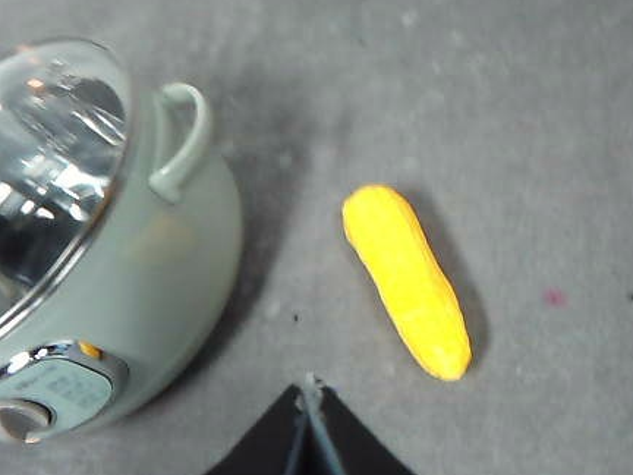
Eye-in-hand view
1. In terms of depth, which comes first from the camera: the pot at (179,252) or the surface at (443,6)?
the pot at (179,252)
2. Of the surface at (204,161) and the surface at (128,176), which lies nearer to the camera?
the surface at (128,176)
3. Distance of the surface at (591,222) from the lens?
37.4 centimeters
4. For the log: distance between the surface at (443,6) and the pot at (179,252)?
28.2 centimeters
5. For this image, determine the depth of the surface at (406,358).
38.3 centimeters
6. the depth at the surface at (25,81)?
44.9 centimeters
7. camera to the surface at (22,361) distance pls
35.0 centimeters
